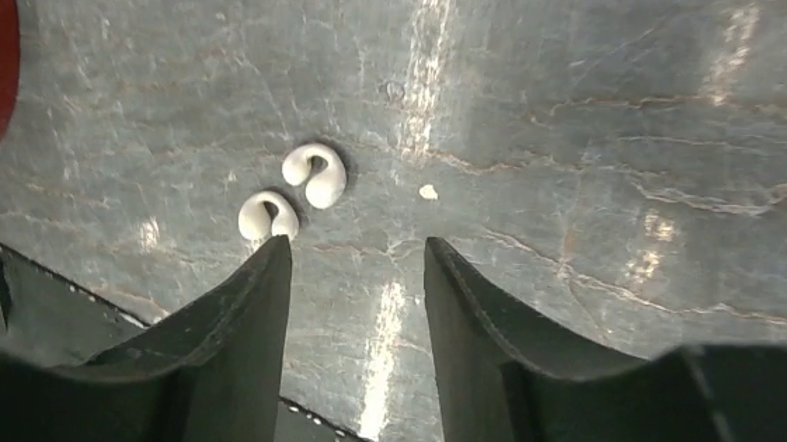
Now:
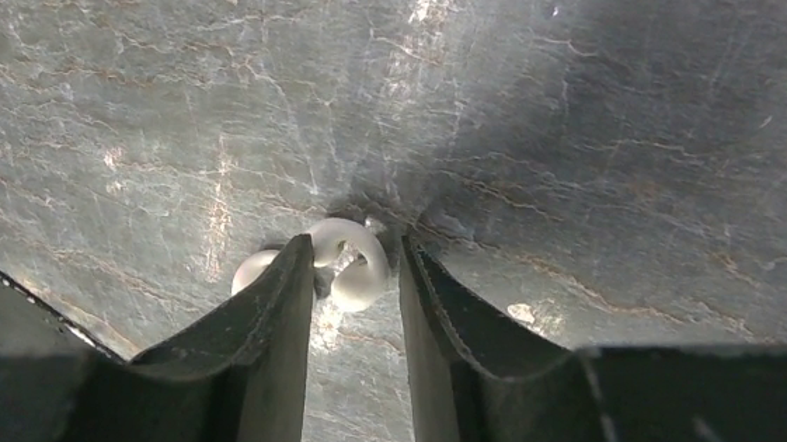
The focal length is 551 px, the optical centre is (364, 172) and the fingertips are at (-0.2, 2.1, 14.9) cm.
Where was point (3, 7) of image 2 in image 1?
[74, 56]
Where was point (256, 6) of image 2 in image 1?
[236, 17]
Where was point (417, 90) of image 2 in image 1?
[335, 49]
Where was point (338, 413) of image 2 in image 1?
[329, 325]
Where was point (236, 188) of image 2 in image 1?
[236, 150]
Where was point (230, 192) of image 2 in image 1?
[233, 155]
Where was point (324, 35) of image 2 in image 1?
[278, 27]
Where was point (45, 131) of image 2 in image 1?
[103, 143]
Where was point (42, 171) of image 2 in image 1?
[101, 177]
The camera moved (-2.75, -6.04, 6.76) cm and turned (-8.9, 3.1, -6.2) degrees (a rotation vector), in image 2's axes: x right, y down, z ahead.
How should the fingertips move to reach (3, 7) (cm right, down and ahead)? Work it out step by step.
Same point in image 1: (74, 56)
Lens distortion: small
With the camera's turn undone = (74, 56) rotated by (8.9, -3.1, 6.2) degrees = (39, -78)
Disparity in y = -78 - 7 = -85 px
Pixels from centre = -78 - 172 = -250 px
Depth = (focal length × move down - pixels from centre × move ahead) / disparity = (551 × (-6.04) - (-250) × 6.76) / (-85) = (-3328.04 - (-1690)) / (-85) = -1638.04 / (-85) = 19.3 cm
Right of the camera ≈ -12.9 cm
Down from the camera ≈ -5.9 cm
From the fingertips = (right, down, depth) - fingertips = (-12.9, -5.9, 19.3) - (-0.2, 2.1, 14.9) = (-12.7, -8.0, 4.4) cm
Between the fingers? no
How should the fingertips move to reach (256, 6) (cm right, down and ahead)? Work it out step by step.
Same point in image 1: (236, 17)
Lens distortion: small
With the camera's turn undone = (236, 17) rotated by (8.9, -3.1, 6.2) degrees = (219, -99)
Disparity in y = -99 - 6 = -105 px
Pixels from centre = -99 - 172 = -271 px
Depth = (focal length × move down - pixels from centre × move ahead) / disparity = (551 × (-6.04) - (-271) × 6.76) / (-105) = (-3328.04 - (-1831.96)) / (-105) = -1496.08 / (-105) = 14.2 cm
Right of the camera = (x - centre x) × depth / focal length = (256 - 364) × 14.2 / 551 = -2.8 cm
Down from the camera = (y - centre y) × depth / focal length = (6 - 172) × 14.2 / 551 = -4.3 cm
From the fingertips = (right, down, depth) - fingertips = (-2.8, -4.3, 14.2) - (-0.2, 2.1, 14.9) = (-2.6, -6.4, -0.7) cm
Between the fingers? no
